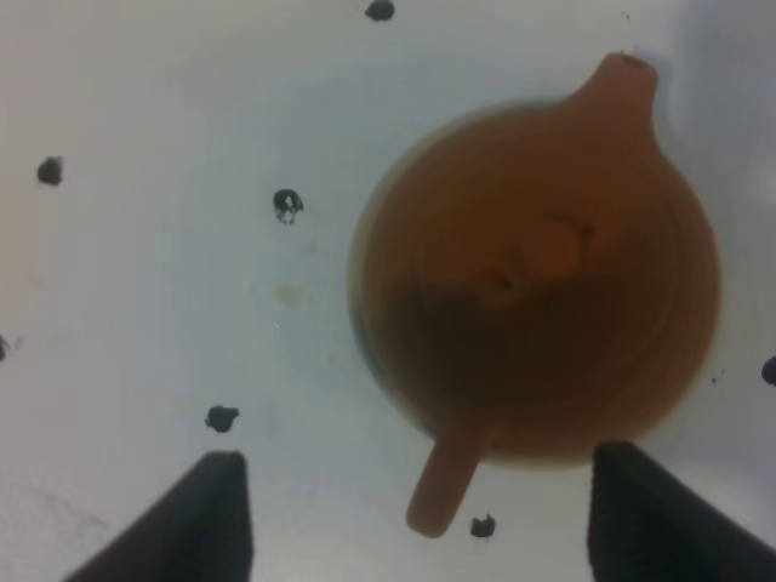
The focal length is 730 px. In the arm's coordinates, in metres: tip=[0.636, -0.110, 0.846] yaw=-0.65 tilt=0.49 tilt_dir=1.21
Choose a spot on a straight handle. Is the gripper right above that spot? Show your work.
Straight handle: pixel (444, 486)
Spot straight below the gripper: (437, 444)
Offset right in the image: about 0.001 m
Offset up in the image: about -0.009 m
Image right, in the arm's axes = (cos(yaw), sin(yaw)) = (cos(-0.65), sin(-0.65)) = (0.796, -0.605)
Image up, in the arm's axes = (-sin(yaw), cos(yaw)) = (0.605, 0.796)
Move = offset right * image right + offset up * image up = 0.001 * (0.796, -0.605) + (-0.009) * (0.605, 0.796) = (-0.005, -0.008) m
Goal = tip + move = (0.636, -0.110) + (-0.005, -0.008) = (0.631, -0.118) m
Length of the move = sqrt((-0.005)^2 + (-0.008)^2) = 0.009 m
Lined up (within 0.02 m)? 0.009 < 0.02, so yes
